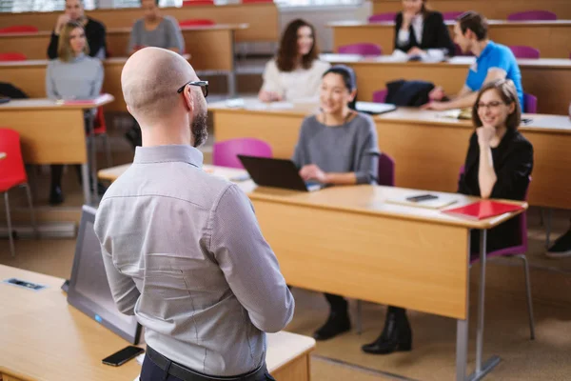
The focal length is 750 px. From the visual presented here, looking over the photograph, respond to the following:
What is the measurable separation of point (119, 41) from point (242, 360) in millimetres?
7799

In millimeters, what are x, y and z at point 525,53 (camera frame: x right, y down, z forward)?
(1954, -1110, 6078)

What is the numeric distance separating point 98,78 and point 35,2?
5824mm

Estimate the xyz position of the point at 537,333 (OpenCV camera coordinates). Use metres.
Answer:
(1.22, 0.69, 3.62)

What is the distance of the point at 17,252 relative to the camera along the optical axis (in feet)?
17.0

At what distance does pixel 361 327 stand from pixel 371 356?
297mm

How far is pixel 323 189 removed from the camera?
3.63 meters

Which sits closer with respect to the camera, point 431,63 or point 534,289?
point 534,289

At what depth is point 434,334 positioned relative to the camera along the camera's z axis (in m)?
3.68

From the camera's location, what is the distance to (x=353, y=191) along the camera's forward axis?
11.6 ft

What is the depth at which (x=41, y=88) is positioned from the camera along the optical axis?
7078 millimetres

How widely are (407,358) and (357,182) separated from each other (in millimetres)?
876

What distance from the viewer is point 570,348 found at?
346 cm

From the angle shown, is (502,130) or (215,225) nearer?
(215,225)

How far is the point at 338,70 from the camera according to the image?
3.80 metres

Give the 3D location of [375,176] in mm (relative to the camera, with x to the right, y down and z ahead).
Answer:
(450, -69, 3744)

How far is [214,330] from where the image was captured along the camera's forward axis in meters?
1.46

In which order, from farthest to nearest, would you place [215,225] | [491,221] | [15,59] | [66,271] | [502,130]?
[15,59]
[66,271]
[502,130]
[491,221]
[215,225]

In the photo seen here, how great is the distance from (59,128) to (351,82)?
2.73 m

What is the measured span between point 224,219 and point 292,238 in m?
2.17

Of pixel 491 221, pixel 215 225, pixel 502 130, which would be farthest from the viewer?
pixel 502 130

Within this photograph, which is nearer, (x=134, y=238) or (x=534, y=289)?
(x=134, y=238)

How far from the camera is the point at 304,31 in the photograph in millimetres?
5332
